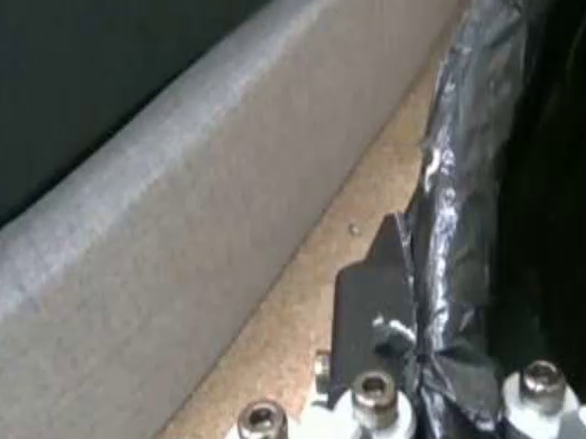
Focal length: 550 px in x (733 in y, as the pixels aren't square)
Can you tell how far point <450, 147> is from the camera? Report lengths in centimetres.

The depth is 12.2 cm.

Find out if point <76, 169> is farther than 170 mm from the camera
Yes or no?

Yes

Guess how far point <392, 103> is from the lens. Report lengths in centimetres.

59.9 cm.

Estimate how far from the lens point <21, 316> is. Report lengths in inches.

12.9 in or so.

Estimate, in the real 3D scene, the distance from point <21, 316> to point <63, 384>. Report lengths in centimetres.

Around 5.8 cm.

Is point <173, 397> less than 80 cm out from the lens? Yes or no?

Yes

